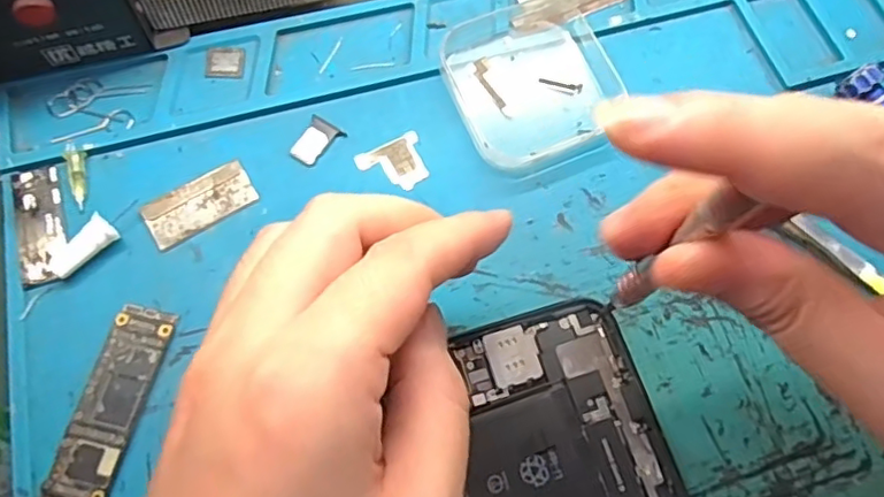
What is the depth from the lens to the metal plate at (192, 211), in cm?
23.9
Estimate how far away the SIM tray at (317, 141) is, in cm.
25.2
